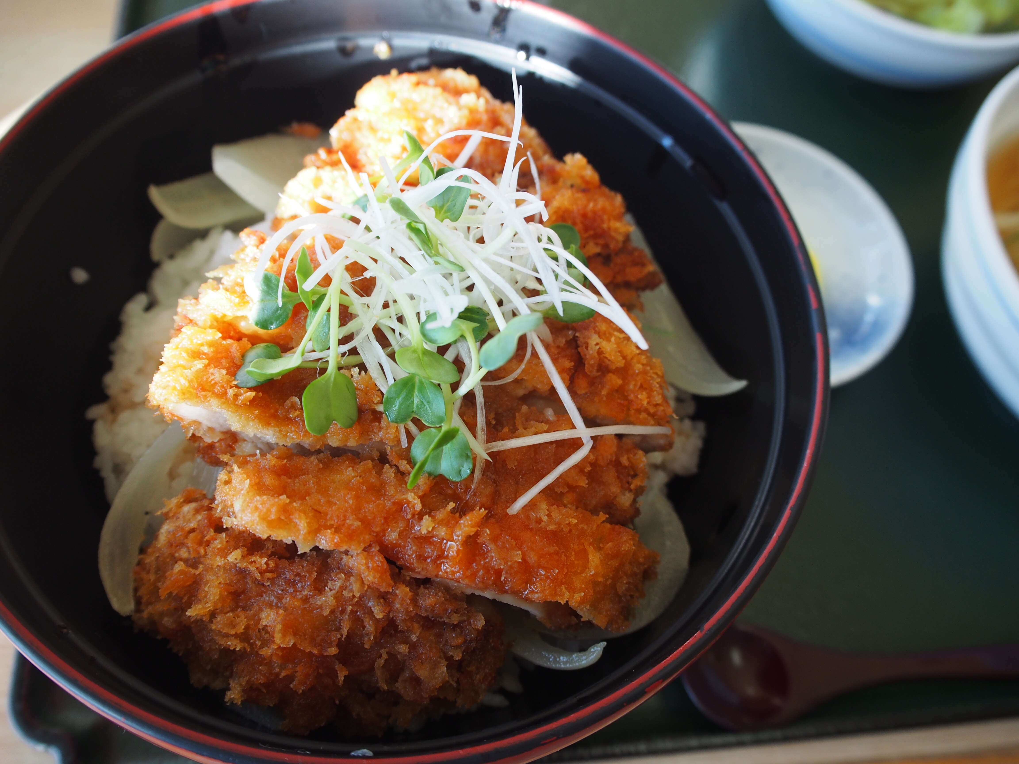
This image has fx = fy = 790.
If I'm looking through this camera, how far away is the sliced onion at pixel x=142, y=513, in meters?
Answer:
About 0.170 meters from the camera.
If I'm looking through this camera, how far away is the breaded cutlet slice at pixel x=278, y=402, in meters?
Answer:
About 0.142 meters from the camera.
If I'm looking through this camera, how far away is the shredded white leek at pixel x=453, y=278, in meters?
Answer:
About 0.146 meters from the camera.
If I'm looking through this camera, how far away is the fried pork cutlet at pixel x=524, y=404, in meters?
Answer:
About 0.154 meters from the camera.
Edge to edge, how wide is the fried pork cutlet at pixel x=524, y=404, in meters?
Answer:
Best guess: 0.099 meters.
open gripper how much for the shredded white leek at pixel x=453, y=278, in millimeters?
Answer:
Close to 77 millimeters.
